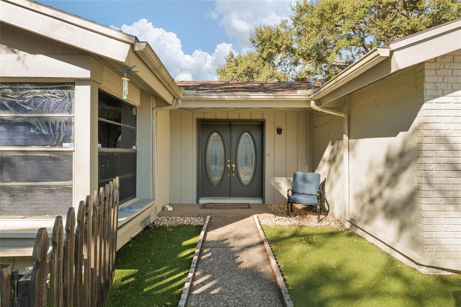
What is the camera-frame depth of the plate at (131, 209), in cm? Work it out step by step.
Edges: (121, 208), (140, 208)
Physical span across the view: about 35.8 cm
Apparent span = 140 - 121 = 19 px
Focal length: about 240 px
Depth = focal length * physical span / apparent span = 240 * 35.8 / 19 = 452.2 cm
